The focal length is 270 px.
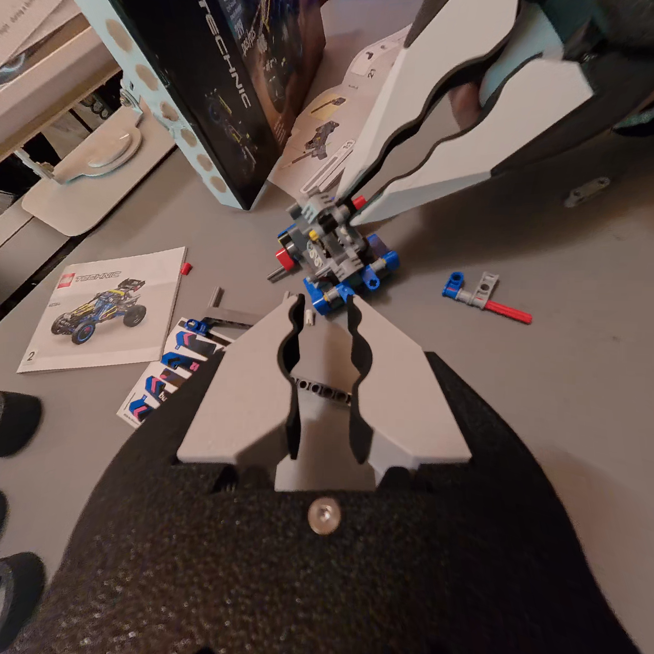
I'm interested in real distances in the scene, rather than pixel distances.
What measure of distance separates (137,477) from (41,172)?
0.42 meters

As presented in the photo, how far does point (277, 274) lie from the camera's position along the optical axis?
20.4 cm

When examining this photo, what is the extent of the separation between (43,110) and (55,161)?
4.947ft

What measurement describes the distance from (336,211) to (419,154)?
140 millimetres

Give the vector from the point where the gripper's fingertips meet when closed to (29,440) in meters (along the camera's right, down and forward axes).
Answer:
(-0.215, 0.097, 0.046)

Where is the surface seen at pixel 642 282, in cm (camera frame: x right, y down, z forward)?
(16.9, -2.4, 14.7)

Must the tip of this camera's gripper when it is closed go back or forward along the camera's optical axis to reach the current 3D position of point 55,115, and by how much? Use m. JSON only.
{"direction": "forward", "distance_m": 0.063}

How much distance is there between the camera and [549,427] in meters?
0.13

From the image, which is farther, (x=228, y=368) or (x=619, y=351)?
(x=619, y=351)

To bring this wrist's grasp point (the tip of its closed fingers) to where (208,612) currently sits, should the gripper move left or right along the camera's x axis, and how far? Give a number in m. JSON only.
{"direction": "left", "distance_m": 0.017}

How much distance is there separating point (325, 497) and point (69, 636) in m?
0.04

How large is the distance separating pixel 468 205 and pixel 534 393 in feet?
0.43

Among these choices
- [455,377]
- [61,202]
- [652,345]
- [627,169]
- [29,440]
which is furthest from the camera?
[61,202]

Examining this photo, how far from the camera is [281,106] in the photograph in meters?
0.25

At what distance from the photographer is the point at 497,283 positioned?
16.6 cm

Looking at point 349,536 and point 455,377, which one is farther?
point 455,377

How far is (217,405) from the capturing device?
0.08m

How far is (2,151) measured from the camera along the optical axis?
201 mm

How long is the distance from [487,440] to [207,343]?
0.18 meters

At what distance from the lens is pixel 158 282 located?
0.23m

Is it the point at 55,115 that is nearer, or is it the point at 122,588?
the point at 122,588

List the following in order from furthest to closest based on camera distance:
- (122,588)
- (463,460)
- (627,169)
1. (627,169)
2. (463,460)
3. (122,588)

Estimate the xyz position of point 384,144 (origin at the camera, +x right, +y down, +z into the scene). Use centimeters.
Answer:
(2.6, -8.2, 12.3)

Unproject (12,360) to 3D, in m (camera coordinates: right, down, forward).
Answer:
(-0.270, 0.029, 0.235)

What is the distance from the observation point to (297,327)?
122mm

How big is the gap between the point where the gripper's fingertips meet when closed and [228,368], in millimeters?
77

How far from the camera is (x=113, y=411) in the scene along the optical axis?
0.19m
